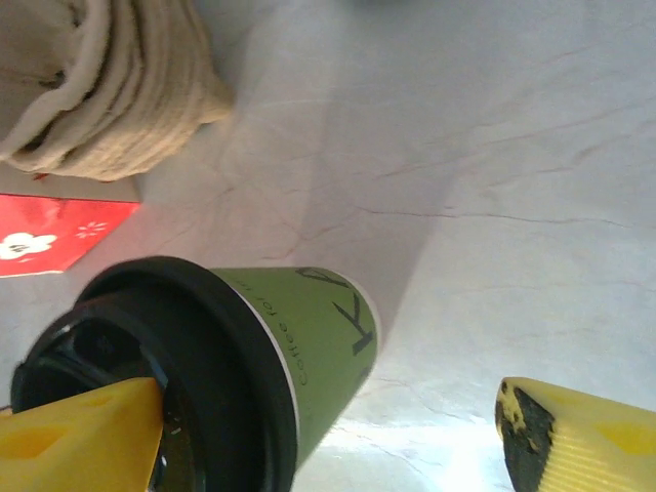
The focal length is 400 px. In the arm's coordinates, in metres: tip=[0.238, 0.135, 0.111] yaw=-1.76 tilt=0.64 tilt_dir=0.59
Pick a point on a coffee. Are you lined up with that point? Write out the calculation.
Coffee: at (308, 338)
Spot straight below the gripper: (433, 319)
Offset right in the image ≈ -0.017 m
Offset up in the image ≈ 0.008 m, ignoring height (the point only appears below the landing spot because of the viewpoint)
Image right, in the arm's axes = (cos(yaw), sin(yaw)) = (cos(-1.76), sin(-1.76)) = (-0.188, -0.982)
Image up, in the arm's axes = (-sin(yaw), cos(yaw)) = (0.982, -0.188)
Move = offset right × image right + offset up × image up = -0.017 × (-0.188, -0.982) + 0.008 × (0.982, -0.188) = (0.011, 0.015) m
New position = tip + move = (0.238, 0.135) + (0.011, 0.015) = (0.249, 0.150) m
Length of the move = √(0.011² + 0.015²) = 0.019 m
Lined up (within 0.02 m)? 0.019 < 0.02, so yes
